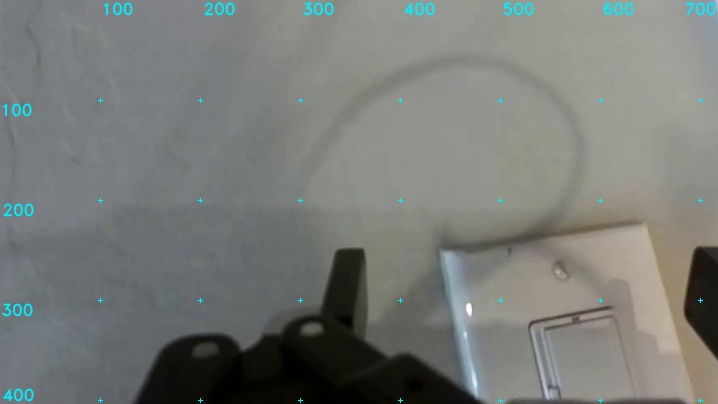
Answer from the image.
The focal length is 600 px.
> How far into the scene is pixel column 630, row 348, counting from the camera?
Pixel column 630, row 348 sits about 0.193 metres away.
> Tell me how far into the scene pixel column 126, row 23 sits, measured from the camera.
It's roughly 0.207 metres from the lens.
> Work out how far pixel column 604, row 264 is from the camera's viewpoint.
About 0.201 metres.
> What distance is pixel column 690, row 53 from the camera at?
0.237 metres or so.
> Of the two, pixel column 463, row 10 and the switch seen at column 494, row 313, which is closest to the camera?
Looks like the switch seen at column 494, row 313.
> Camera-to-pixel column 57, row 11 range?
Around 0.205 metres.
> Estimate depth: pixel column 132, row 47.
It's 0.205 metres away.
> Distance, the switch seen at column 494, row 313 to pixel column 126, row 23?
About 0.153 metres apart.
